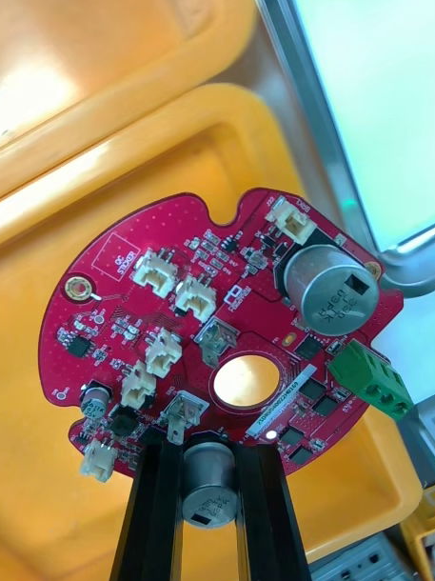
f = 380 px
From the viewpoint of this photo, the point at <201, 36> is 13 cm away.
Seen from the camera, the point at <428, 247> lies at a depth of 25 cm.
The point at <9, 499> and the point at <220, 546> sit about 17 cm from each other.
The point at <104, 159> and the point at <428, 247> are 21 cm apart.
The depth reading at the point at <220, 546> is 31 cm.
